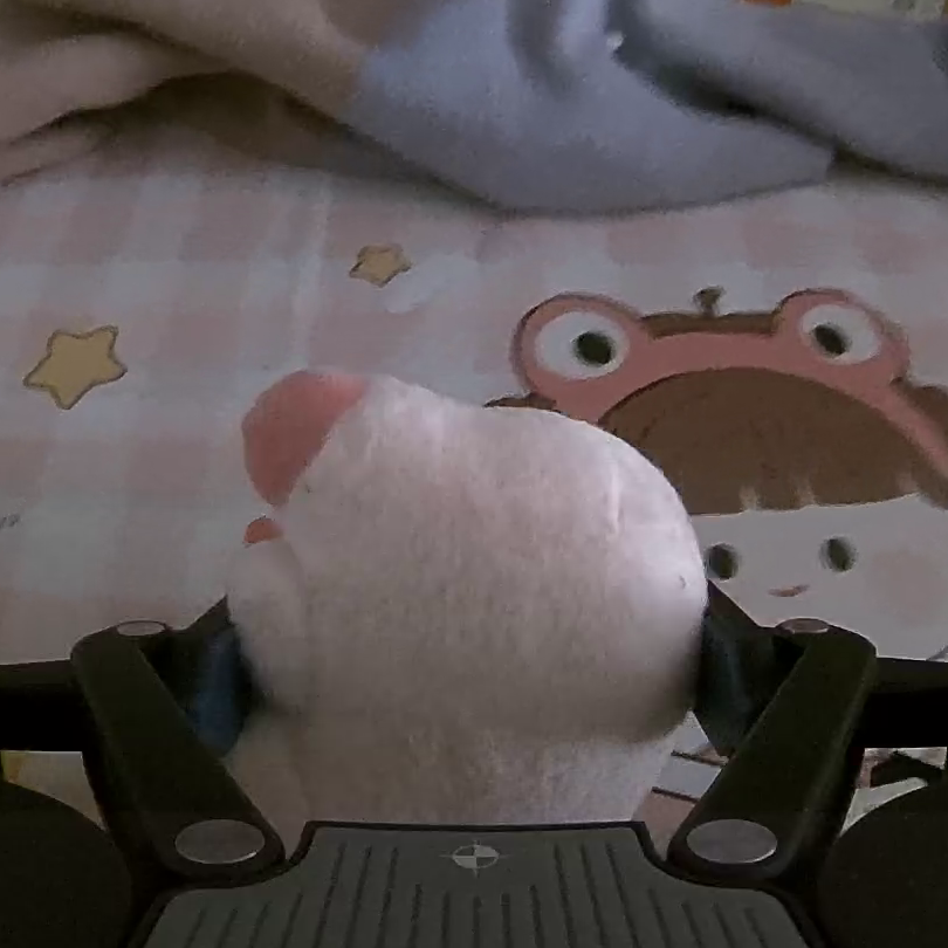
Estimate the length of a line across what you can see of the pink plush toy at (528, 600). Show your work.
Actual size ≈ 6.6 cm
Edge pixels: (227, 603), (707, 599)
Size in pixels = √((707 − 227)² + (603 − 599)²) = 480 px
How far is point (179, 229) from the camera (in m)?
0.315
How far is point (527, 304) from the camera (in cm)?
29.9
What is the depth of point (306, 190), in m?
0.332
